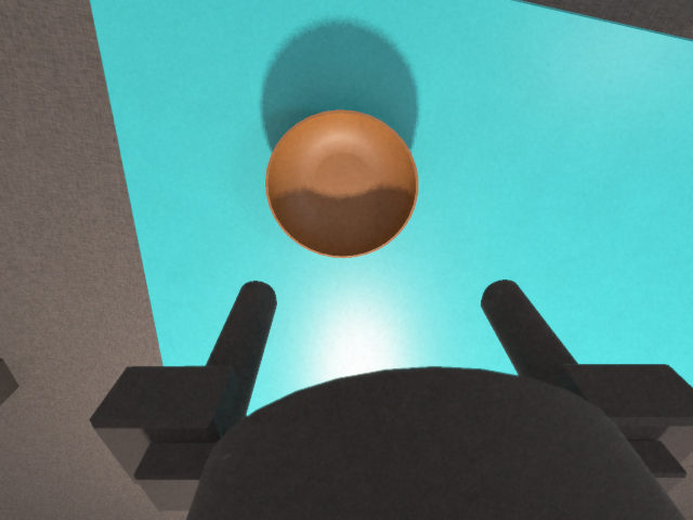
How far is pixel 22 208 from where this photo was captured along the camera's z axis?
1245 mm

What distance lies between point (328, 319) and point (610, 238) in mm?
420

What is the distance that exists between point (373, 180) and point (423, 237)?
0.363ft

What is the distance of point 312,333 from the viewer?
0.541m

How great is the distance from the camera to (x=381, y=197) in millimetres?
402

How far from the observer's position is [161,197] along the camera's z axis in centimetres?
41.5

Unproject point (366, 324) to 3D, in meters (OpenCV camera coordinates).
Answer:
(0.033, 0.107, 0.528)

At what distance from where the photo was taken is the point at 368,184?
0.398 m

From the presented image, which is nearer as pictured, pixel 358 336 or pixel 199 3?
pixel 199 3

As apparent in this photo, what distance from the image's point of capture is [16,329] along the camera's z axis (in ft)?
5.241

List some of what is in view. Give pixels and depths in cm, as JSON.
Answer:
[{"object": "bowl", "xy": [341, 183], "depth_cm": 39.7}]

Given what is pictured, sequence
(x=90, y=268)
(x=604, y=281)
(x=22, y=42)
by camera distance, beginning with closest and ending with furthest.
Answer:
(x=604, y=281) → (x=22, y=42) → (x=90, y=268)

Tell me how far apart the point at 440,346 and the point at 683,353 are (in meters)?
0.424

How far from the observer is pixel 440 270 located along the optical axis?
0.469 m

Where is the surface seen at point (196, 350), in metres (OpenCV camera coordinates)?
(-0.267, 0.161, 0.567)

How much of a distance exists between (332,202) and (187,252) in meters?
0.226

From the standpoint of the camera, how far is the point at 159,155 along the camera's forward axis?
1.267 feet

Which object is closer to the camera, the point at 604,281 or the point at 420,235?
the point at 420,235
